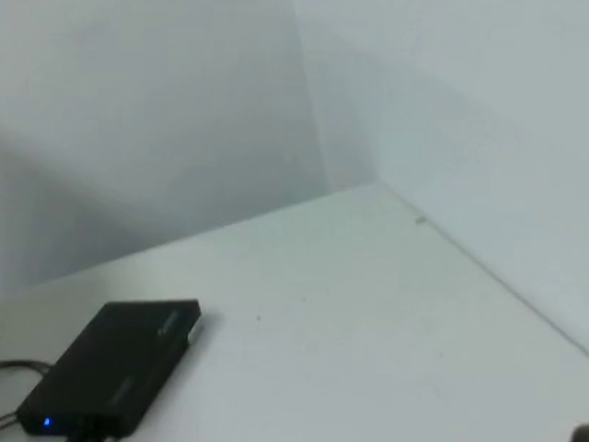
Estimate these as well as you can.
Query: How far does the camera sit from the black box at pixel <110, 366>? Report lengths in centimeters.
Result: ~85.1 centimeters
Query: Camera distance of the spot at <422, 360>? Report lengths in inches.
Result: ~31.4 inches
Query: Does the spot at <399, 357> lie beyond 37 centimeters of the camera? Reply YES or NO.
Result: YES
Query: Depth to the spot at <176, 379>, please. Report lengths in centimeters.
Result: ~85.1 centimeters
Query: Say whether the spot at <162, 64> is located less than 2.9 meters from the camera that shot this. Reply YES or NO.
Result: YES
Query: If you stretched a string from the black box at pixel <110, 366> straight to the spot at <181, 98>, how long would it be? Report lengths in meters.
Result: ~0.525 meters
